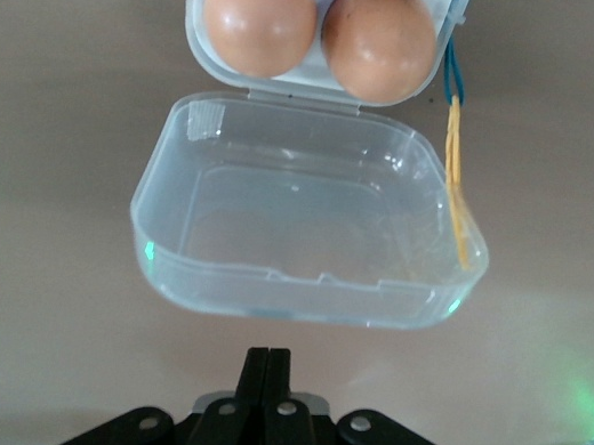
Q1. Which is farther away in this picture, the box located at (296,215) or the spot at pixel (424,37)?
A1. the box located at (296,215)

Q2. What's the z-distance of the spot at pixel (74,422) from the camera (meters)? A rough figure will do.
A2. around 0.48m

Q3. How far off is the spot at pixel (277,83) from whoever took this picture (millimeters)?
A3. around 191mm

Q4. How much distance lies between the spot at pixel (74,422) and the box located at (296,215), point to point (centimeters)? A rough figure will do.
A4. around 41cm

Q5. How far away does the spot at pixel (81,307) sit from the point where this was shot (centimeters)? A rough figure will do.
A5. around 34cm

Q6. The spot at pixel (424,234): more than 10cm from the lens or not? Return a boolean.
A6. true

